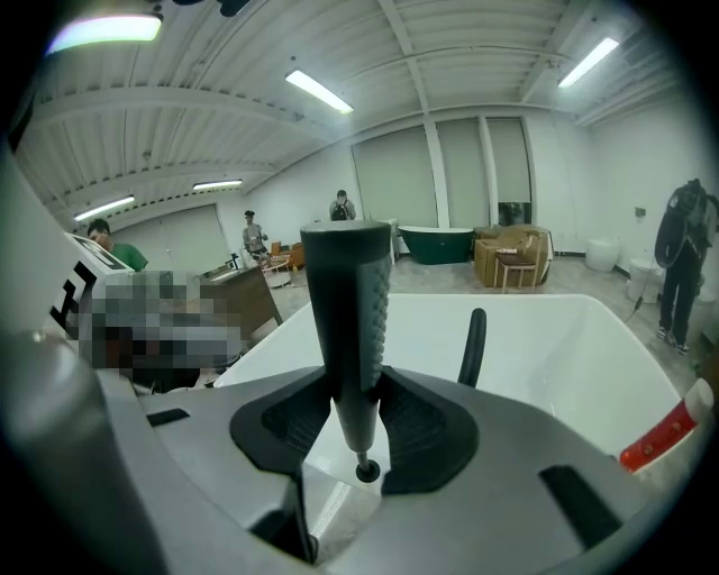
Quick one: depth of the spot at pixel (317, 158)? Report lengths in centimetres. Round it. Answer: 334 cm or so.
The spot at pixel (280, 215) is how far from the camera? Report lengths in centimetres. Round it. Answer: It's about 444 cm away.
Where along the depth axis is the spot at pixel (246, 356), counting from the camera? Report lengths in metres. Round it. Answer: I'd say 0.58 m.
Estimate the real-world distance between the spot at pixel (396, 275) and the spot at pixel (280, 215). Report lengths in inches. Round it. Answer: I'd say 153 in.
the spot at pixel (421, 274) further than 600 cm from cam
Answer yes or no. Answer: No.
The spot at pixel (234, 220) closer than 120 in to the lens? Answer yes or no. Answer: No.
